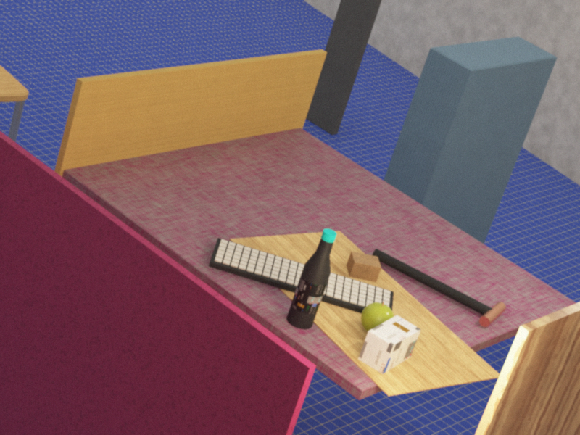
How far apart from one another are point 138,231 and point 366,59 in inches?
164.44

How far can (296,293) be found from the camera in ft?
10.560

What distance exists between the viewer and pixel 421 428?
454.9cm

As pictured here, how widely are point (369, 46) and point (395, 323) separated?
4.598 metres

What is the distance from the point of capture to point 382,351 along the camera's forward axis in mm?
3147

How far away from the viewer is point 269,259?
135.35 inches

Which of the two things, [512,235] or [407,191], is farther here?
[512,235]

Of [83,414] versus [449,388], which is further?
[449,388]

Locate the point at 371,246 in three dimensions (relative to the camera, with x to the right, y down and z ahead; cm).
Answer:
(20.4, 7.2, 370.6)

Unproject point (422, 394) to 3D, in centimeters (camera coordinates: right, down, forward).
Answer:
(42.3, 56.7, 473.0)

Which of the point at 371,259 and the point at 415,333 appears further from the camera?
the point at 371,259

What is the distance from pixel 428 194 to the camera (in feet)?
15.637

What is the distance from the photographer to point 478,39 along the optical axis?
7146 millimetres

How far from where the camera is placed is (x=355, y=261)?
3504mm

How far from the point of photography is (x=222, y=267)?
335.6 cm

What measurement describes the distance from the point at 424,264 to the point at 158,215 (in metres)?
0.685

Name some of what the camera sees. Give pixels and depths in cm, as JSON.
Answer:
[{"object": "hammer", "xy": [444, 288], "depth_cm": 356.2}, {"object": "box", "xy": [363, 266], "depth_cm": 350.7}]

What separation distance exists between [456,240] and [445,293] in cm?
35.0
